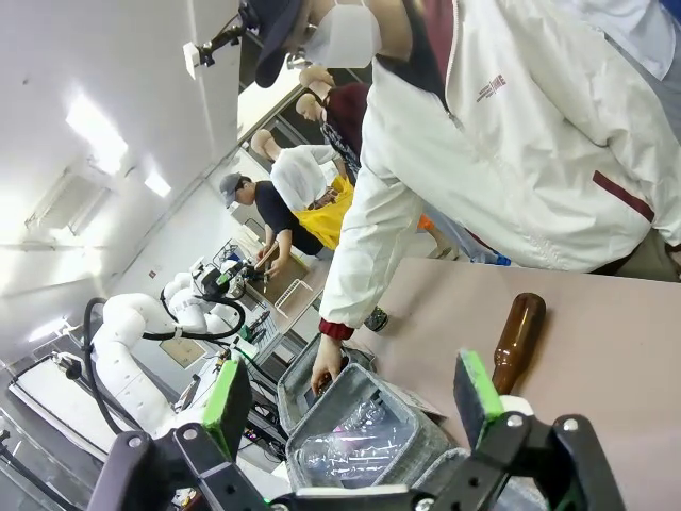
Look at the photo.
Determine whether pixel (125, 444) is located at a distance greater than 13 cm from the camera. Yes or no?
no
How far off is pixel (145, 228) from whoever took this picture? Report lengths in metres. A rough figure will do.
4.71 m
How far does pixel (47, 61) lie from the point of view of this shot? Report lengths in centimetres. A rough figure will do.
133 cm
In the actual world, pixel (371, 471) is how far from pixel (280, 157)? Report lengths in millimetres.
2128 mm
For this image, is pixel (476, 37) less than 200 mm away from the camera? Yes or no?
no
